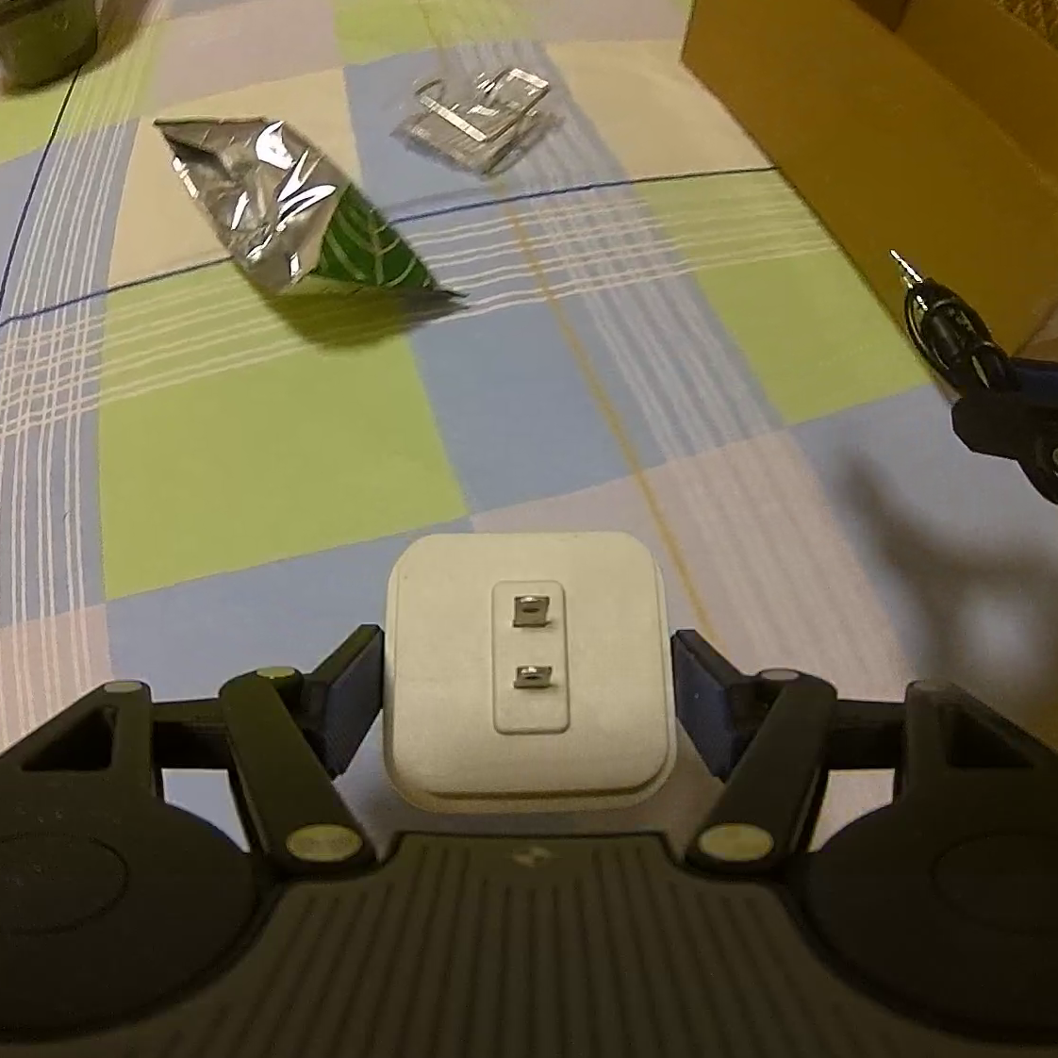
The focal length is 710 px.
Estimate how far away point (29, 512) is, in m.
0.249
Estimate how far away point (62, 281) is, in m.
0.313
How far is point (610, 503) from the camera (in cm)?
27.6
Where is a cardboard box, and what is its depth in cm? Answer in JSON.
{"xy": [939, 138], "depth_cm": 26.4}
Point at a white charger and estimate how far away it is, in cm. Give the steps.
Pixel: (531, 690)
Edge pixels: (386, 674), (671, 670)
Apparent span = √((671 − 386)² + (674 − 670)²) = 285 px
Physical span ≈ 5.6 cm
Distance from the camera = focal length × physical span ÷ apparent span = 710 × 5.6 ÷ 285 = 14.0 cm
